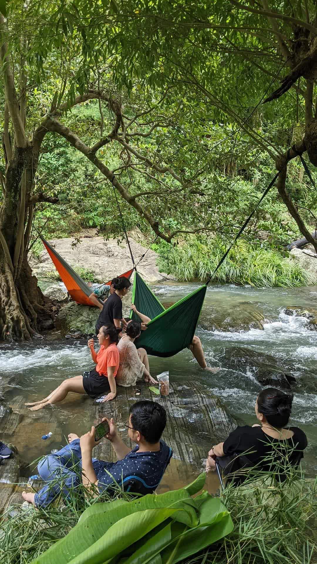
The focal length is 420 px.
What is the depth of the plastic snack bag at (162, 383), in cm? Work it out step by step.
Opposite edges: (164, 371), (165, 396)
True span ≈ 17.1 cm
Span in the image = √((165 - 164)² + (396 - 371)²) = 25 px
Depth = focal length × true span / span in the image = 420 × 17.1 / 25 = 287.3 cm
